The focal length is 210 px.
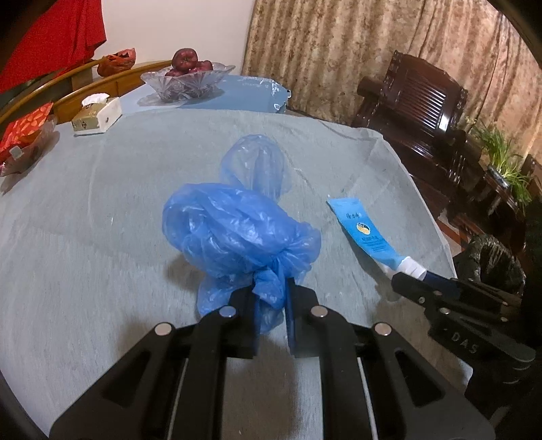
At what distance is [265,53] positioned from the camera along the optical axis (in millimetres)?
1703

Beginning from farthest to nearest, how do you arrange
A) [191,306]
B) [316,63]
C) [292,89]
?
1. [292,89]
2. [316,63]
3. [191,306]

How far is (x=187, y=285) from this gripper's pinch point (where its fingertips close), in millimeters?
71

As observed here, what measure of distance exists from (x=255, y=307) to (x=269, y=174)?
0.239 feet

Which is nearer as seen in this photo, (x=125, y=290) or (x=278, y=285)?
(x=278, y=285)

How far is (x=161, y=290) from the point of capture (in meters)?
0.14

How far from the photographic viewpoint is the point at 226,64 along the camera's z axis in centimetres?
171.6

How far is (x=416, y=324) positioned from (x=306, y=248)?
0.15 metres

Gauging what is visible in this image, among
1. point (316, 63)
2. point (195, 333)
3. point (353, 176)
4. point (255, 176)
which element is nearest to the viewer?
point (195, 333)

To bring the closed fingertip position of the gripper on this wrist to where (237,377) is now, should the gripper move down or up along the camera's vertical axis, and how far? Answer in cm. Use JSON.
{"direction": "down", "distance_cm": 7.0}

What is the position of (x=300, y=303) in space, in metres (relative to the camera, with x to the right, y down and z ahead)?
(0.011, 0.033, 0.080)

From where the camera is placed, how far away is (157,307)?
0.433 ft

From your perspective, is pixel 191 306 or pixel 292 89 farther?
pixel 292 89

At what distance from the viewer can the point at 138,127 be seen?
0.31 metres

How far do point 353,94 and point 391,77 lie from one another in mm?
496

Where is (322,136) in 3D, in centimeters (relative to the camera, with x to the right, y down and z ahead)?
(8.7, -15.1, 33.8)

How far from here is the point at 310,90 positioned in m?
1.79

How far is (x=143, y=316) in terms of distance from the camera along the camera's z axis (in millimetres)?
124

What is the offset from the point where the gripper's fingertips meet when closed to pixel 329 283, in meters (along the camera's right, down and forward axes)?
(0.048, 0.018, 0.037)

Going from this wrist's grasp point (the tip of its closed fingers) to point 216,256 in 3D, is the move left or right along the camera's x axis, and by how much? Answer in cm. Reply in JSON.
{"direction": "left", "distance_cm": 2.5}

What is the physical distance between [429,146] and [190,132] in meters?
1.55

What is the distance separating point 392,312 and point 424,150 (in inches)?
50.86

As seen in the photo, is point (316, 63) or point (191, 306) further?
point (316, 63)

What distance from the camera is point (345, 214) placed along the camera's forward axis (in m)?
0.23

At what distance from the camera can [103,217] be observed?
0.17 meters

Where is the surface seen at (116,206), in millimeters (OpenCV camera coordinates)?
(-179, -18, 188)

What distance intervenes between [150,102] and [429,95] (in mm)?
1810
